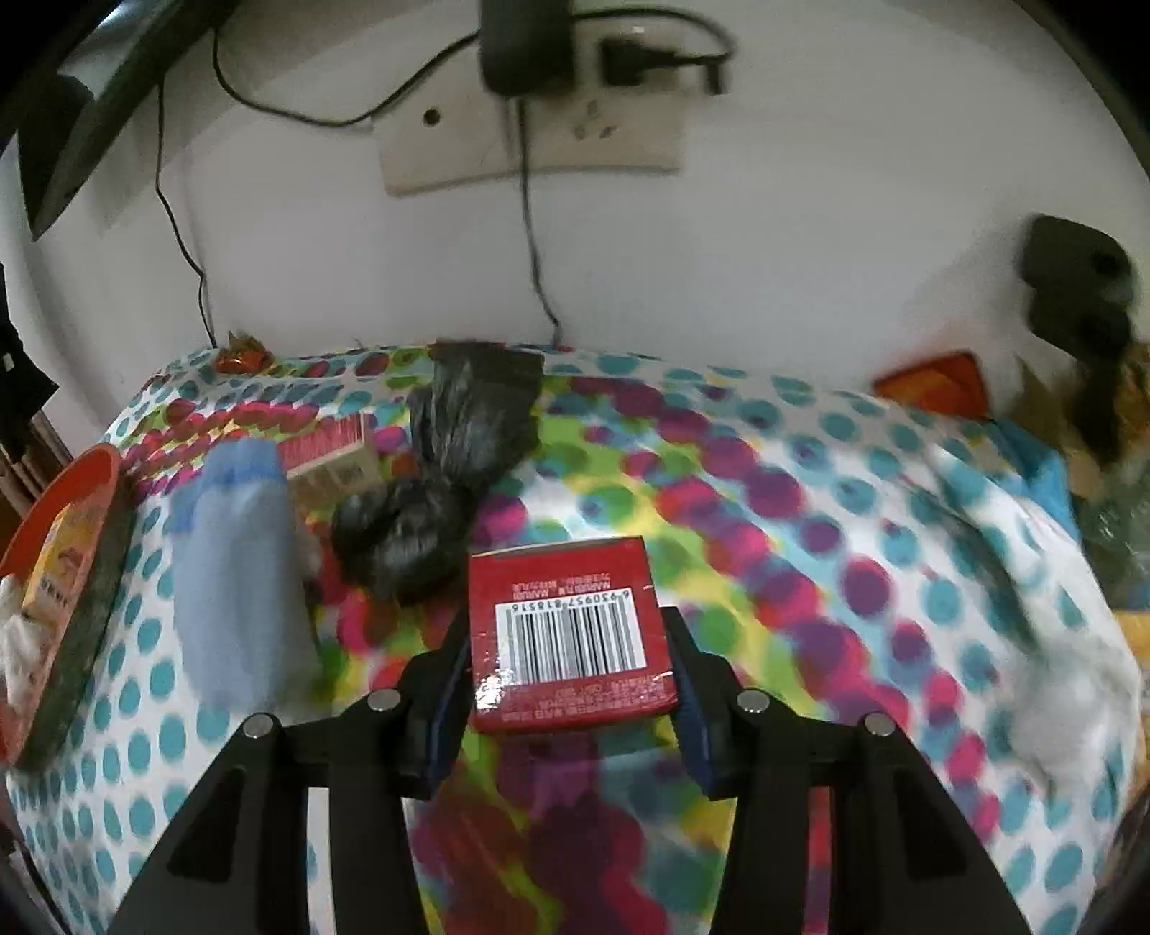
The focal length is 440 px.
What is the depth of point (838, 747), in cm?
6.2
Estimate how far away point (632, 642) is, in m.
0.090
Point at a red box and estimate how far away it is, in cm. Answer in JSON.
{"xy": [568, 634], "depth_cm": 9.1}
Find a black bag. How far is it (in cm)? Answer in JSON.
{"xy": [438, 490], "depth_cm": 16.1}
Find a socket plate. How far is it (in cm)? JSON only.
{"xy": [540, 144], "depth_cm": 17.2}
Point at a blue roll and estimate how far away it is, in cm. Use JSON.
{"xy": [234, 562], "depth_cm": 11.1}
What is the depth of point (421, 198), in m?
0.210
